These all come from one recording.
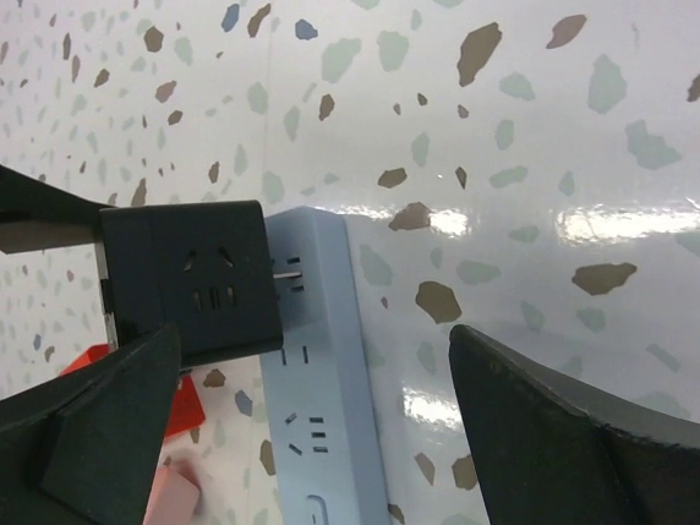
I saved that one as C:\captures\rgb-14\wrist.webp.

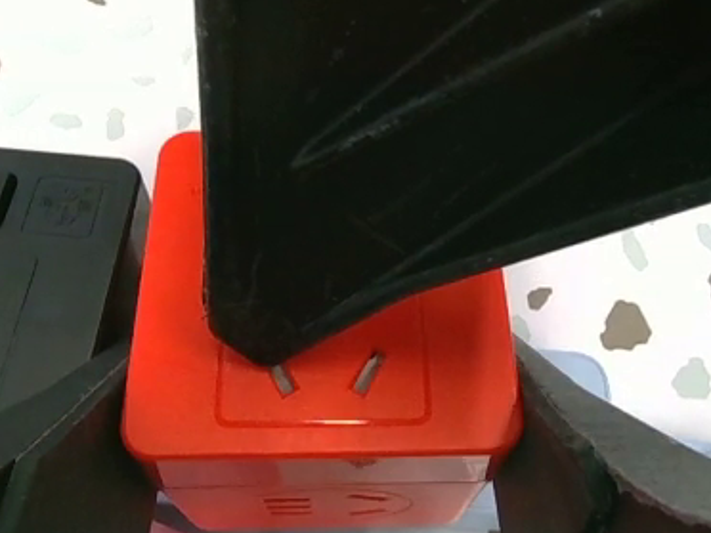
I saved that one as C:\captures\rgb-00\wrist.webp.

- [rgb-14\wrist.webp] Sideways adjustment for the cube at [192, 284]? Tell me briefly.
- Approximately 0.043 m to the left.
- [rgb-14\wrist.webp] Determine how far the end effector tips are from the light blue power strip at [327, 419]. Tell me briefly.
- The light blue power strip at [327, 419] is 0.068 m away.
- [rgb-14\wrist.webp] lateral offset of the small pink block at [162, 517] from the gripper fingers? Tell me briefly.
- I'd say 0.086 m to the left.
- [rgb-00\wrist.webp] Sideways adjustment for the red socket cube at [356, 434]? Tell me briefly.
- Should be 0.006 m to the right.
